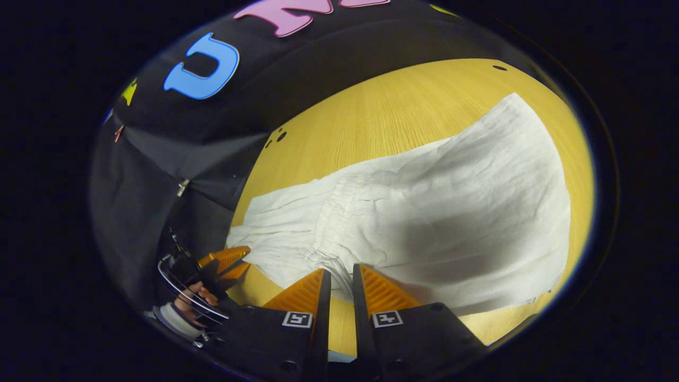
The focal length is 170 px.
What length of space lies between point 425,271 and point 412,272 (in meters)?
0.012

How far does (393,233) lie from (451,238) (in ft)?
0.201

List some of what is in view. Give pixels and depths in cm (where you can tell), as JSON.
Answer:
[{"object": "trousers", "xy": [424, 212], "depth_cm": 16.1}, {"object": "table", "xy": [382, 106]}]

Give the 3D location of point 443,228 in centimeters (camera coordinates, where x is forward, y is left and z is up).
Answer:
(14.2, -10.1, -3.7)

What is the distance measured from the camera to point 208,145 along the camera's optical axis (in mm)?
565

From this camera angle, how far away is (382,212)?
0.189m

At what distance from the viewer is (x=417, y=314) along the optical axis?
2.64 inches

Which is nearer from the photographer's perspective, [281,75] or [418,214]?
[418,214]

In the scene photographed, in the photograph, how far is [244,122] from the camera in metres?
0.555

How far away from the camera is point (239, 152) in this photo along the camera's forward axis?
0.675 metres

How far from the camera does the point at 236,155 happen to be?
67.7 cm

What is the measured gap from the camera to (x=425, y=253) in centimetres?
14.1

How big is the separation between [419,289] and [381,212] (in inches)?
4.13

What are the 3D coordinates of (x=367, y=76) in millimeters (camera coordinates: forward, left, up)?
(437, -94, 458)

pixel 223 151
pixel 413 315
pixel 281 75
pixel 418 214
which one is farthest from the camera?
pixel 223 151

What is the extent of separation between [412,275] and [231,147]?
2.706 feet

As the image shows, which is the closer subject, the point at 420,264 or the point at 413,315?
the point at 413,315

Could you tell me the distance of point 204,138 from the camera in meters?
0.531
